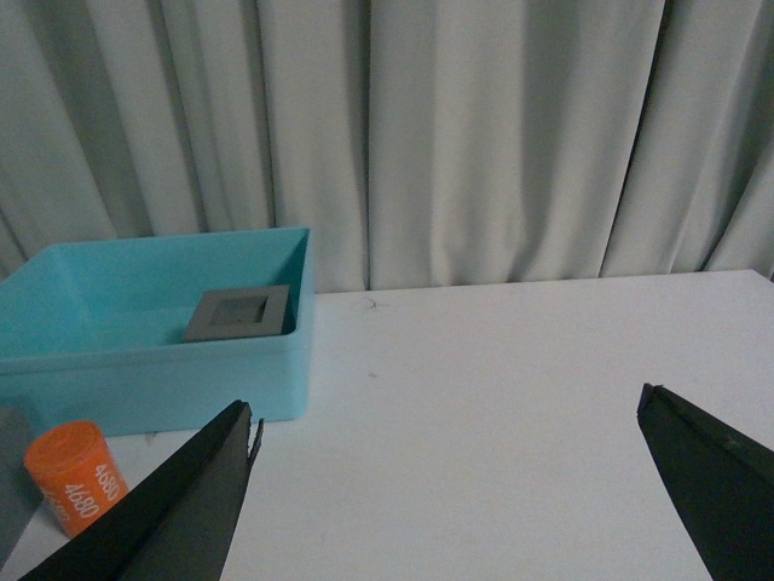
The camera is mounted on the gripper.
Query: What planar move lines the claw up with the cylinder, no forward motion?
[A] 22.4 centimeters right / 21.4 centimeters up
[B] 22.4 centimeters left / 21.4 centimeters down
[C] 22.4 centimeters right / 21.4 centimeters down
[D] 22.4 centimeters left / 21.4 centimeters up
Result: B
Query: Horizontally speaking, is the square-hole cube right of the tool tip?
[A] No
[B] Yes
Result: A
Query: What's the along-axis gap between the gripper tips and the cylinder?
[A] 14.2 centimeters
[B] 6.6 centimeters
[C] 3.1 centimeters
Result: A
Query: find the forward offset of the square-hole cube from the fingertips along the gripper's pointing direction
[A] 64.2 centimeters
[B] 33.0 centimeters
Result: B
